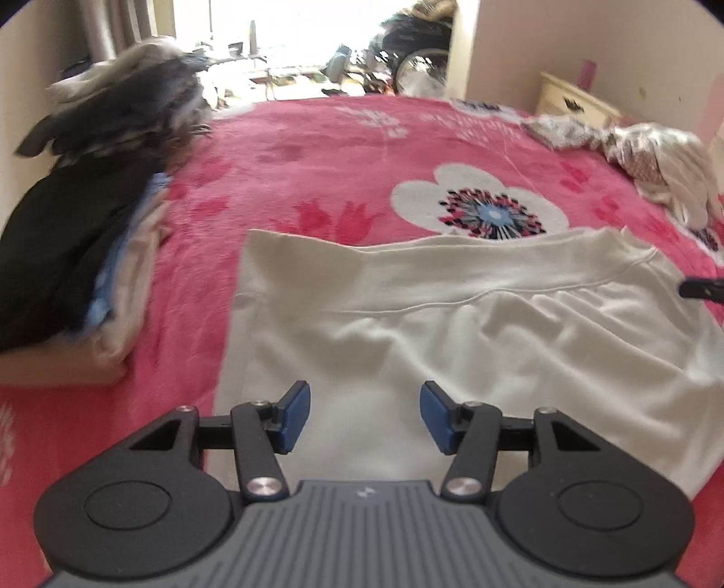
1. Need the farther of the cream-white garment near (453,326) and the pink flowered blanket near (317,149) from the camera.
The pink flowered blanket
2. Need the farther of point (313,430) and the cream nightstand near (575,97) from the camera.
The cream nightstand near (575,97)
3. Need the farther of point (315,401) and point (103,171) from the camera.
Point (103,171)
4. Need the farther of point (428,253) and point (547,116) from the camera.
Point (547,116)
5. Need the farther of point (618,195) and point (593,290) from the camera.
Point (618,195)
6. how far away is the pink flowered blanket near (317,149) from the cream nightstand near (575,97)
1397 millimeters
